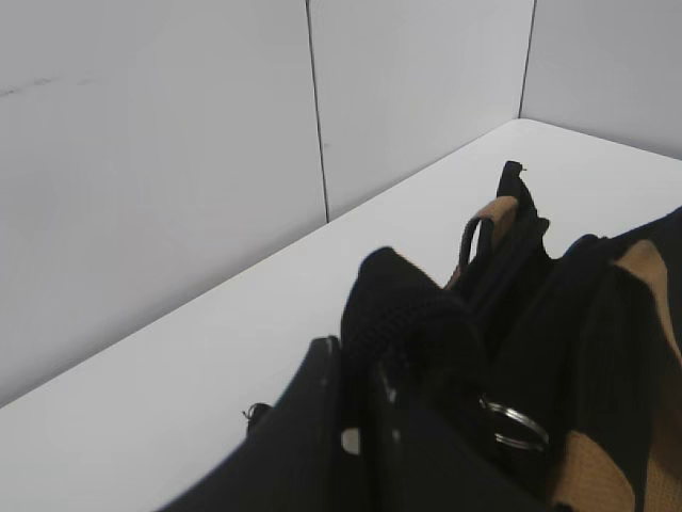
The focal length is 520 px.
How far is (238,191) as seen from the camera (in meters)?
0.506

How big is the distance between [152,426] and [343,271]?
8.71 inches

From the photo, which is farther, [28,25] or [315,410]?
[28,25]

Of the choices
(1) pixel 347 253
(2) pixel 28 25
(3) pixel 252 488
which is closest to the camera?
(3) pixel 252 488

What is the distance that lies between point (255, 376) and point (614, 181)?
468 mm

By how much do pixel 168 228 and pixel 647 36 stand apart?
585mm

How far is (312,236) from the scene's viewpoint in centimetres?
57.9

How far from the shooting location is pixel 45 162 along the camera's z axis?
1.254ft

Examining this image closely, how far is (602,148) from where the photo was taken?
68.6cm

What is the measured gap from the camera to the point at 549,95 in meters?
0.745

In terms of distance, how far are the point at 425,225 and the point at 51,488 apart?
1.336 ft

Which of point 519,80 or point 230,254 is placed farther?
point 519,80

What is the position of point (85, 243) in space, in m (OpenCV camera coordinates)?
(-0.207, 0.004, 0.427)

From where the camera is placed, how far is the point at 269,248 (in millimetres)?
564

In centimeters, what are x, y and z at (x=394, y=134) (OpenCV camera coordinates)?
(6.4, -12.3, 62.3)

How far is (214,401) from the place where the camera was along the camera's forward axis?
40.8cm

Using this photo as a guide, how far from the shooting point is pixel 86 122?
39.0 cm
